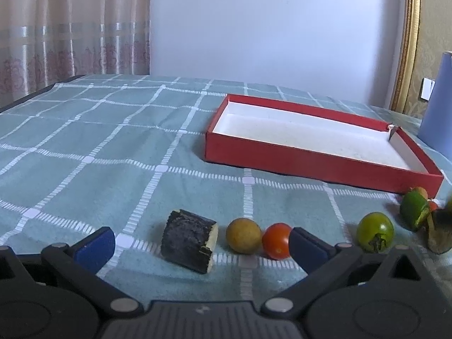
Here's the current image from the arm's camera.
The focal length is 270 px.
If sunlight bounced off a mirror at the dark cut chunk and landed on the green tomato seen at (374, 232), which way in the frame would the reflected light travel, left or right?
right
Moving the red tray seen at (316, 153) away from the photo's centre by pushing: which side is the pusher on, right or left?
left
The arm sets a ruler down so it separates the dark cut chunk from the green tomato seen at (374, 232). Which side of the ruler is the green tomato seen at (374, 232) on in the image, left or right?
right
